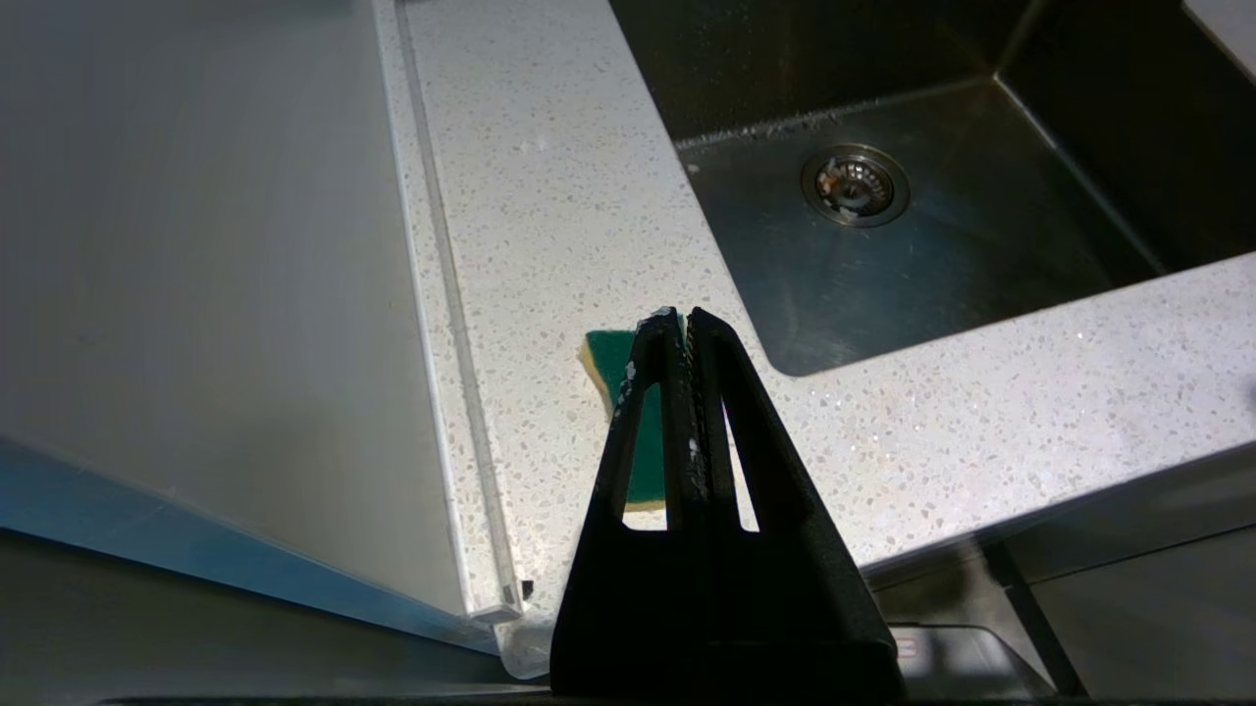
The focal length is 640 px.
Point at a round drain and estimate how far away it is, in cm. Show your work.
Position in the image: (857, 192)
Endpoints: (802, 185), (907, 185)
Apparent size = 907 − 802 = 105 px
True size ≈ 11.2 cm
Depth = focal length × true size / apparent size = 640 × 11.2 / 105 = 68.3 cm
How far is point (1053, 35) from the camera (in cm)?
66.9
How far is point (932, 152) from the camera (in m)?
0.699
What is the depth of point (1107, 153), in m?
0.634
